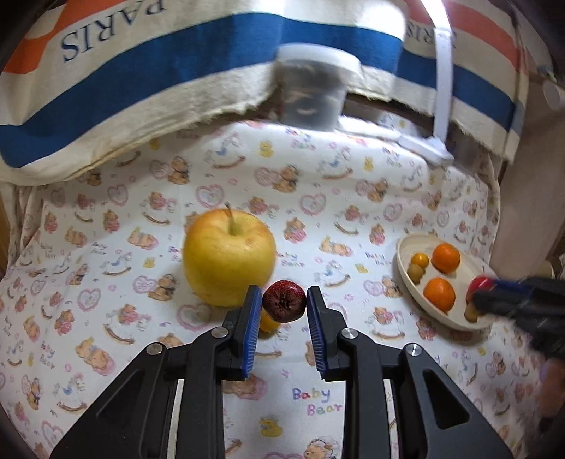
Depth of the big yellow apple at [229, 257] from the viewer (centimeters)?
The depth is 16.1 cm.

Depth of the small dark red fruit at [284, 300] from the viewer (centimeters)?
The depth is 12.1 cm.

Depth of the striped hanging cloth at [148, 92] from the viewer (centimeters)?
The depth is 14.3 cm.

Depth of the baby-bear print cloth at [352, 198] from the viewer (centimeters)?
The depth is 28.2 cm.

